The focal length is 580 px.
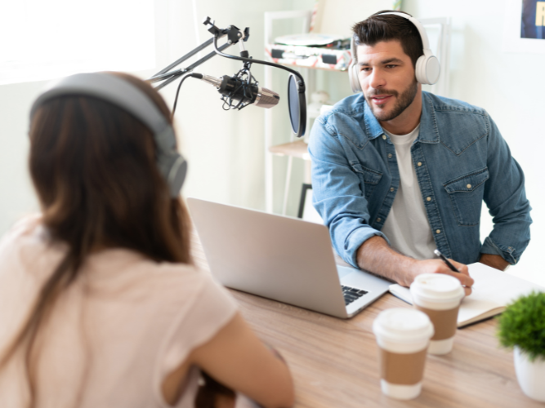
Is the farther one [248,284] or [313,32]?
[313,32]

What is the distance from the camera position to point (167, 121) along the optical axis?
29.6 inches

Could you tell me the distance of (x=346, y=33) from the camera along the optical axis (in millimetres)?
2871

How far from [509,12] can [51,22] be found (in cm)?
182

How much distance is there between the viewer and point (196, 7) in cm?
257

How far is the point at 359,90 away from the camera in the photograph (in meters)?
1.74

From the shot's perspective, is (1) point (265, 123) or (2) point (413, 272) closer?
(2) point (413, 272)

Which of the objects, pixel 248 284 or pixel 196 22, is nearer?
pixel 248 284

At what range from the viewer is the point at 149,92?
2.46ft

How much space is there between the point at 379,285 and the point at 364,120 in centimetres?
59

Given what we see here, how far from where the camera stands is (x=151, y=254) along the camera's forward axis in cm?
74

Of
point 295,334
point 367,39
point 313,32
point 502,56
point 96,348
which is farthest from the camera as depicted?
point 313,32

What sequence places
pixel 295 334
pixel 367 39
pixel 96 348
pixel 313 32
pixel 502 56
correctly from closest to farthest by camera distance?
pixel 96 348
pixel 295 334
pixel 367 39
pixel 502 56
pixel 313 32

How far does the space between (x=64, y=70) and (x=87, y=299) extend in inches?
70.7

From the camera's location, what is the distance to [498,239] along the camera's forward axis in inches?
64.7

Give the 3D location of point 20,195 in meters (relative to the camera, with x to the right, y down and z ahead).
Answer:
(-0.89, -0.03, 2.07)

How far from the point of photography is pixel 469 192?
5.40ft

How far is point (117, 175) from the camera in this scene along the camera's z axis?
2.30ft

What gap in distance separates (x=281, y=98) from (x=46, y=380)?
8.35 ft

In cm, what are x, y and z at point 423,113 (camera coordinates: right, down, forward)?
(43, -26, 166)

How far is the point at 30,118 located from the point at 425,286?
630 millimetres

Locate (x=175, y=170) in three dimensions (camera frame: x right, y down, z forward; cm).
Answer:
(-13, -4, 76)

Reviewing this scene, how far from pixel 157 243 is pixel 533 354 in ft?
1.80
